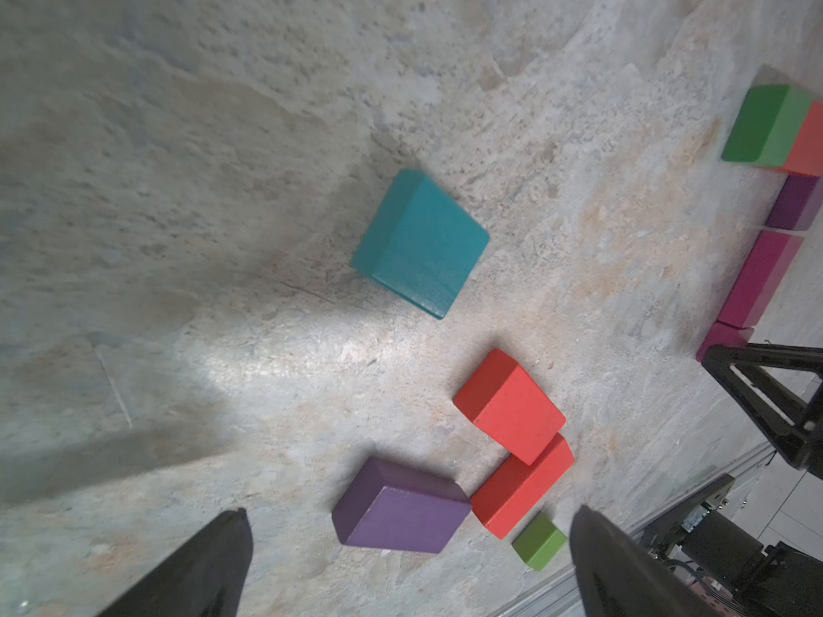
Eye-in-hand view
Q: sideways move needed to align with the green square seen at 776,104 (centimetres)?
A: right: 16.2 cm
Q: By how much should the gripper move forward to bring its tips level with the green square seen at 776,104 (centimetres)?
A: 11.7 cm
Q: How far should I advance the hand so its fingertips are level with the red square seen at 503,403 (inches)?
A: 2.0 in
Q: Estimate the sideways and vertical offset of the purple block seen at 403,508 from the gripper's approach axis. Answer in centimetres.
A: left: 0.4 cm; down: 3.4 cm
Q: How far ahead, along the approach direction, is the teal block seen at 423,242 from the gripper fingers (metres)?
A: 0.031 m
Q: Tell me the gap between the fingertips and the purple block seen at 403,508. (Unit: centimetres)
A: 4.5 cm
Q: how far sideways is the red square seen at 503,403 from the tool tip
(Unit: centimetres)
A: right: 3.7 cm
